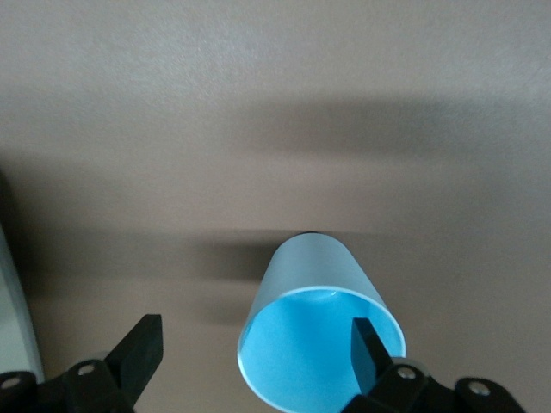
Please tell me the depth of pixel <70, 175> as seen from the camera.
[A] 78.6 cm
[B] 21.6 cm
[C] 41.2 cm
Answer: B
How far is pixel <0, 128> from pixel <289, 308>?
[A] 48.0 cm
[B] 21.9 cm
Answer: B
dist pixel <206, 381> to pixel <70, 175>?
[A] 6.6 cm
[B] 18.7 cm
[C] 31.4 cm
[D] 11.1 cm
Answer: B
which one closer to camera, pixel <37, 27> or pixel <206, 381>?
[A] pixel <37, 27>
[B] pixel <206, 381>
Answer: A
